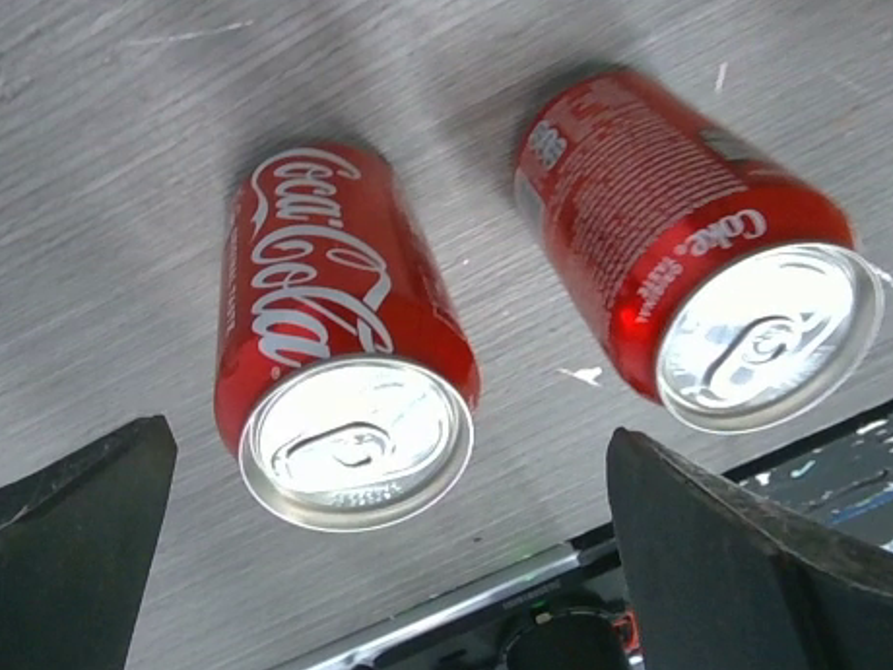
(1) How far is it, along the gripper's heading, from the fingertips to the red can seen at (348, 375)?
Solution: I'd say 0.014 meters.
